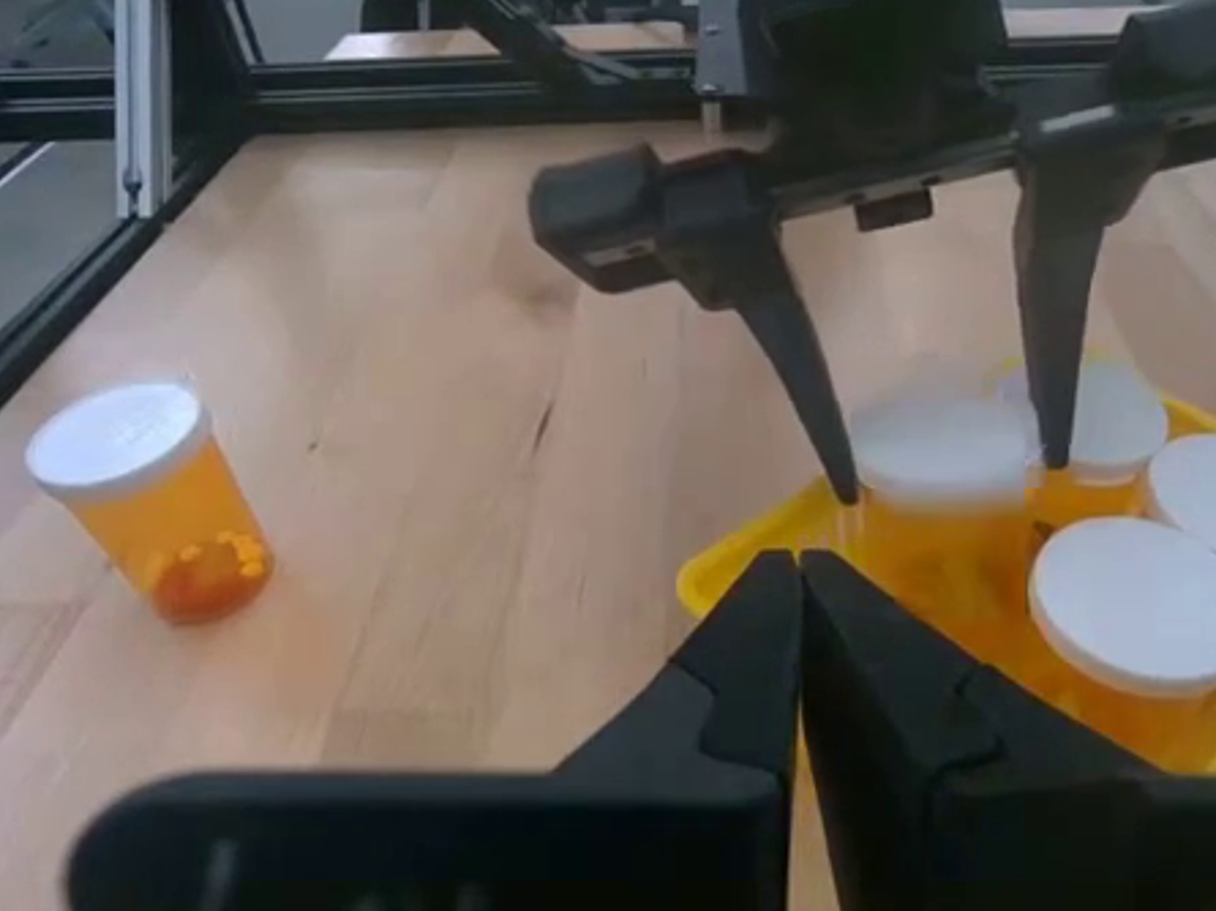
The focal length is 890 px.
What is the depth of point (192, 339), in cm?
40.1
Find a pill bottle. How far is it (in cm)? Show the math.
Pixel: (129, 465)
Opposite edges: (79, 399), (257, 591)
Apparent size = √((257 − 79)² + (591 − 399)²) = 262 px
Actual size ≈ 7.7 cm
Distance from the camera = focal length × actual size / apparent size = 890 × 7.7 / 262 = 26.2 cm
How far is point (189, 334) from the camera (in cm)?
40.5
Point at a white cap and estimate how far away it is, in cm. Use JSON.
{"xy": [1141, 604], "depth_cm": 19.2}
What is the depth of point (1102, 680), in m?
0.185
